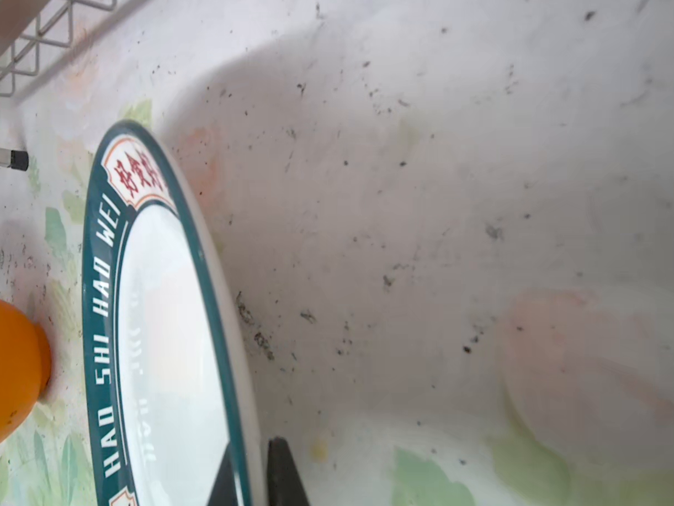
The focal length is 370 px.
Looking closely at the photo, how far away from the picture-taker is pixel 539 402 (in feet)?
0.383

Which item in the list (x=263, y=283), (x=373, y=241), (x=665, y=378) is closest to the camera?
(x=665, y=378)

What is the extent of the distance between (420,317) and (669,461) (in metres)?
0.060

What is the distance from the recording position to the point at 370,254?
0.136 m

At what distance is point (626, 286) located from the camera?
10.8 centimetres

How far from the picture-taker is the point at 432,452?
0.425 feet

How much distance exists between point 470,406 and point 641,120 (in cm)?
8.1

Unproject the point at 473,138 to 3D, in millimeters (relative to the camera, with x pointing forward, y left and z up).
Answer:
(121, -38, 31)

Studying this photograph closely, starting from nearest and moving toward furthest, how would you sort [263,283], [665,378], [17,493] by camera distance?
1. [665,378]
2. [263,283]
3. [17,493]

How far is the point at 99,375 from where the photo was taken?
0.193m

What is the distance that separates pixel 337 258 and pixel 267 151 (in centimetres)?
5.2

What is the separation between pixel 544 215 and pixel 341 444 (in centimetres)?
9.7

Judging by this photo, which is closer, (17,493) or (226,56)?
(226,56)

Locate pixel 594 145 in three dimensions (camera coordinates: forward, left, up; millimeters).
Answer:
(109, -62, 25)

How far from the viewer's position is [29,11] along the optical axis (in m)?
0.103

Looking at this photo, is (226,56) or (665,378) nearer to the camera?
(665,378)

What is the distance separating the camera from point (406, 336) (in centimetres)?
13.2

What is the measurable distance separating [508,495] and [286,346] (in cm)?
8.2

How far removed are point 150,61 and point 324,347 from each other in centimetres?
17.0

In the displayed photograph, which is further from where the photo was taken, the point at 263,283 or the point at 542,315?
the point at 263,283

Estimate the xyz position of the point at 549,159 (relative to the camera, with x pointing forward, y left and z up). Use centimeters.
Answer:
(11.4, -5.4, 2.3)

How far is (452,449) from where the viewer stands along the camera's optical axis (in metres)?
0.127

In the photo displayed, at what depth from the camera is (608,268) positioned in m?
0.109
